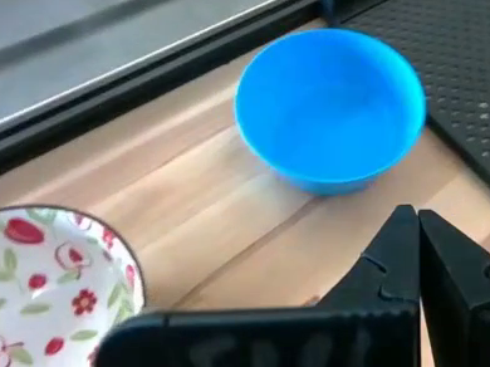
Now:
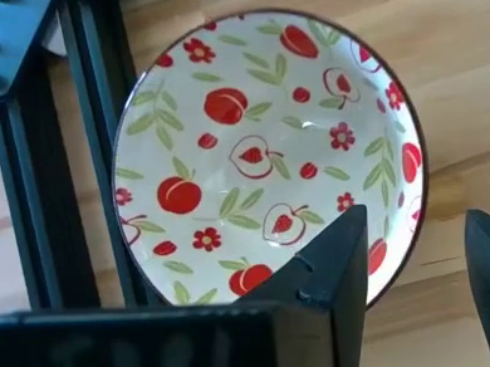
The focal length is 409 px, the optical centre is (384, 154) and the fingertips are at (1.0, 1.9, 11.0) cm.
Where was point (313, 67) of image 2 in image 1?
[44, 250]
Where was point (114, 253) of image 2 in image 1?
out of view
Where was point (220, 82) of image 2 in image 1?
out of view
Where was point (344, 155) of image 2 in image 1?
[89, 316]
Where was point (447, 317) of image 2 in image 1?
out of view
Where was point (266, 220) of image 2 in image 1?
out of view
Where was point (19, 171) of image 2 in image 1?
out of view
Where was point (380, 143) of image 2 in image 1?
[120, 290]
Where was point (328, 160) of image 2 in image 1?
[73, 328]
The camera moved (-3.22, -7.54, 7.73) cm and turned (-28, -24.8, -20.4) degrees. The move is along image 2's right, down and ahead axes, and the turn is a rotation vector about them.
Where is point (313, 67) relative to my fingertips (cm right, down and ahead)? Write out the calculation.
In image 1: (44, 250)
Lens distortion: small
With the camera's turn undone = (44, 250) rotated by (28, 24.8, 20.4) degrees = (286, -31)
Parallax in y = -31 - 67 = -98 px
Pixels from centre = -31 - 154 = -185 px
Depth = (focal length * move down - pixels from centre * move ahead) / parallax = (409 * (-7.54) - (-185) * 7.73) / (-98) = (-3083.86 - (-1430.05)) / (-98) = -1653.81 / (-98) = 16.9 cm
Right of the camera = (x - centre x) * depth / focal length = (313 - 384) * 16.9 / 409 = -2.9 cm
Down from the camera = (y - centre y) * depth / focal length = (67 - 154) * 16.9 / 409 = -3.6 cm
From the fingertips = (right, down, depth) - fingertips = (-2.9, -3.6, 16.9) - (1.0, 1.9, 11.0) = (-3.9, -5.5, 5.9) cm
If I closed now, would that point be between the fingertips? no
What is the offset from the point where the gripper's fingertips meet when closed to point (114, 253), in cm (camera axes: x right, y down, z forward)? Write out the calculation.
In image 1: out of view, so can't triangulate
Estimated depth: about 20.6 cm
Right of the camera: about -13.8 cm
Down from the camera: about 5.0 cm
From the fingertips = (right, down, depth) - fingertips = (-13.8, 5.0, 20.6) - (1.0, 1.9, 11.0) = (-14.8, 3.1, 9.6) cm
If I closed now, would that point be between the fingertips? no
